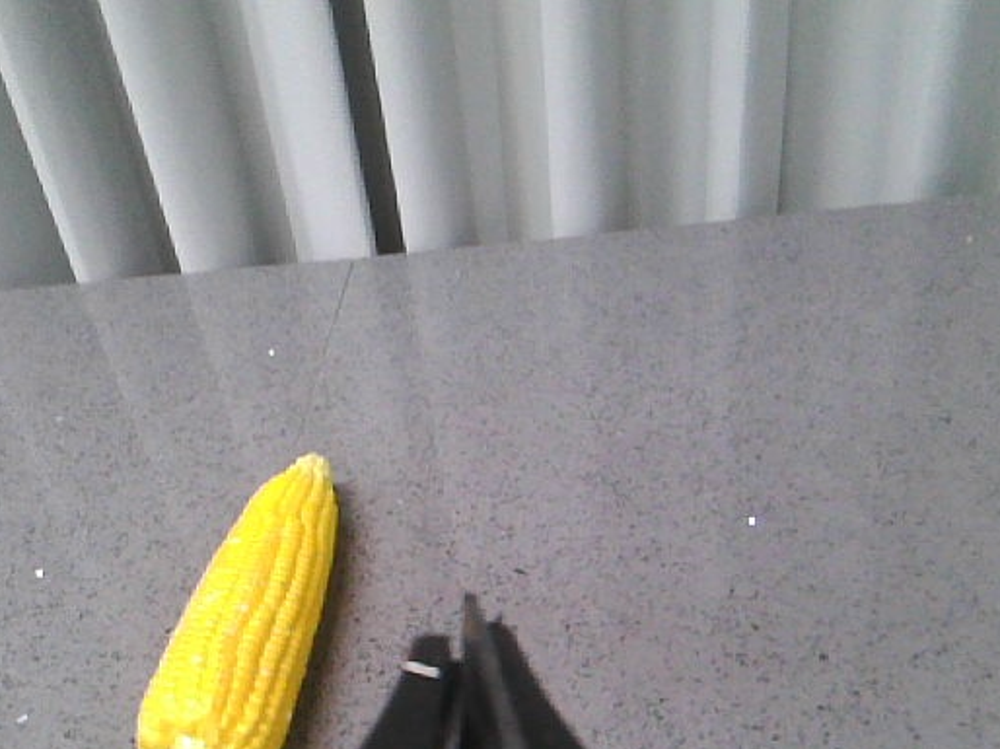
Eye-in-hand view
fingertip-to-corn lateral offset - 8.1 cm to the left.
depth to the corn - 32.7 cm.
